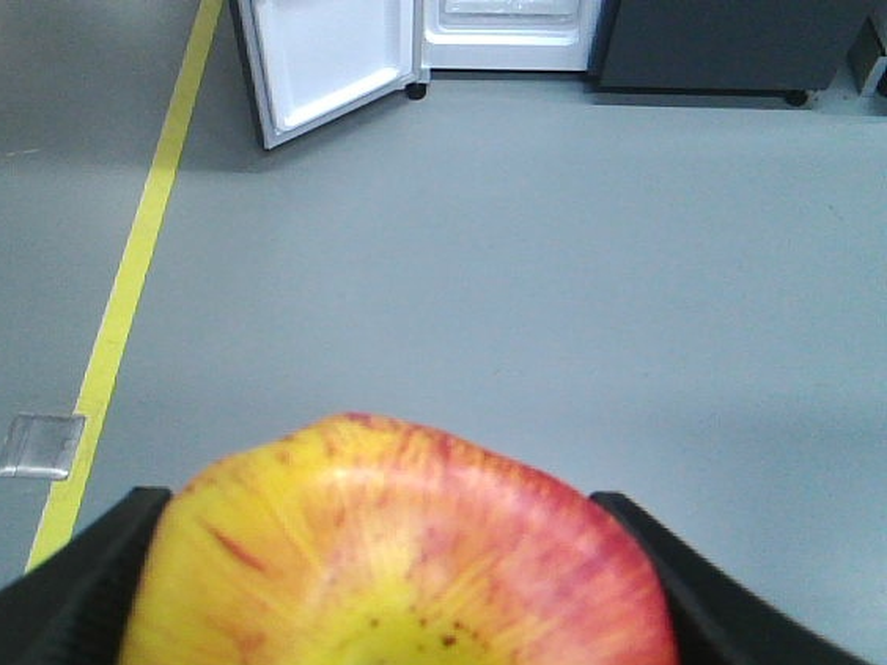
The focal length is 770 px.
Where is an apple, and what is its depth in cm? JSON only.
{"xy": [368, 585], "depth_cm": 8.8}
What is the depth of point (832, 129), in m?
1.651
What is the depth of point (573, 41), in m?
1.698
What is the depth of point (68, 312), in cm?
144.0
